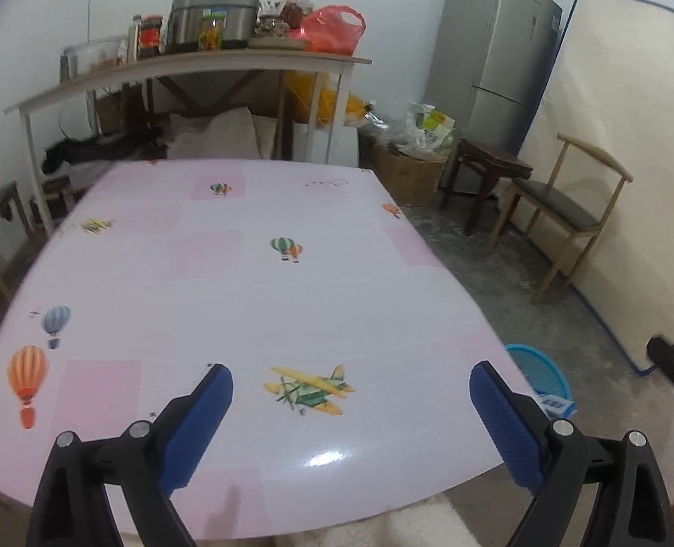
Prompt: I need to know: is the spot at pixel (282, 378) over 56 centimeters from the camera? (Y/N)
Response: N

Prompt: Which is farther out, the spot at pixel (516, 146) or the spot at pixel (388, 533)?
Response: the spot at pixel (516, 146)

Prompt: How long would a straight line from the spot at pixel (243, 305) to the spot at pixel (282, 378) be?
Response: 9.2 centimeters

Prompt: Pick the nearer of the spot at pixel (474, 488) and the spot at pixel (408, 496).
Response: the spot at pixel (408, 496)

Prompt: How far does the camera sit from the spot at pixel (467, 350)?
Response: 27.8 centimeters

